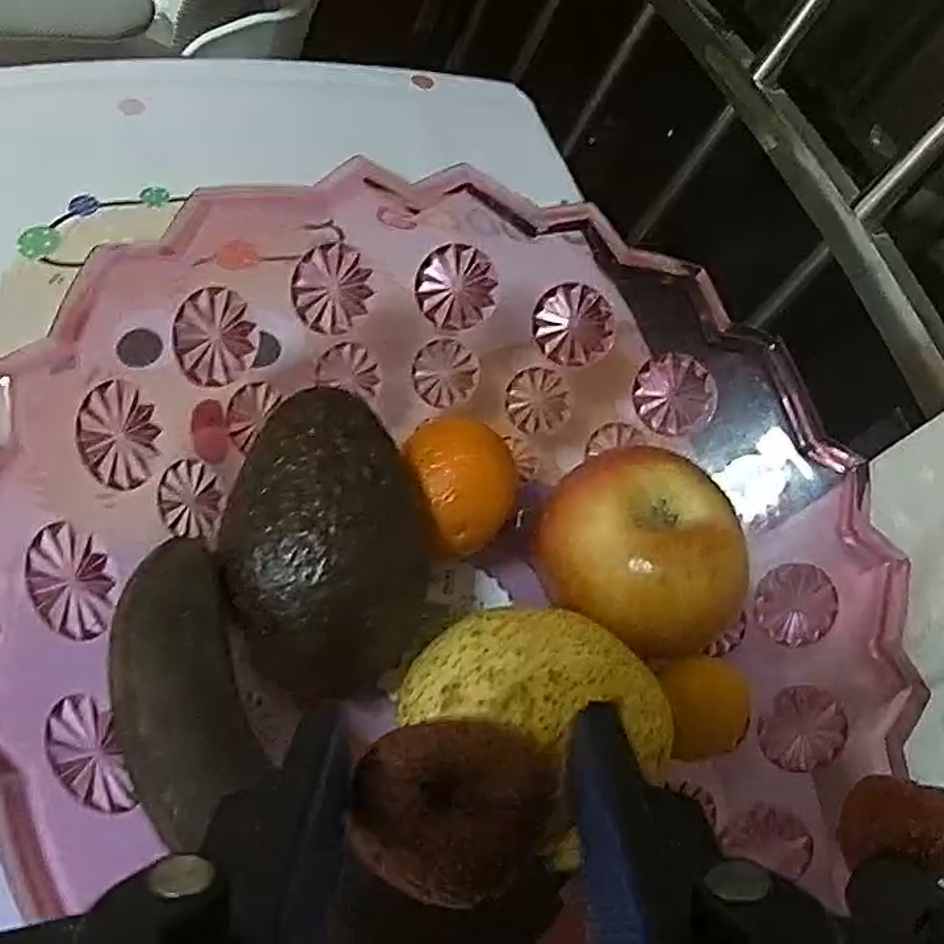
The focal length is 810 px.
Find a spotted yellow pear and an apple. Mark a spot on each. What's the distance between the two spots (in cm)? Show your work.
Spotted yellow pear: pixel (519, 672), depth ≈ 18.8 cm
Apple: pixel (643, 548), depth ≈ 21.7 cm
Offset across the image ≈ 4.6 cm
Depth offset = 21.7 - 18.8 = 2.9 cm
Straight-line distance = √(offset across the image² + depth offset²) = √(4.6² + 2.9²) = 5.4 cm
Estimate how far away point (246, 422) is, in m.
0.235
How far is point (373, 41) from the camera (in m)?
0.780
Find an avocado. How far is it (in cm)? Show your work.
Location: (322, 541)
Edge pixels: (278, 404), (372, 694)
Size in the image = √((372 - 278)² + (694 - 404)²) = 305 px
Actual size ≈ 8.0 cm
Depth = focal length × actual size / size in the image = 810 × 8.0 / 305 = 21.2 cm
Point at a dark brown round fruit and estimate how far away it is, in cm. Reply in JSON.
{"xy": [453, 810], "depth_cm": 10.5}
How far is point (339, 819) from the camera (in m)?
0.102
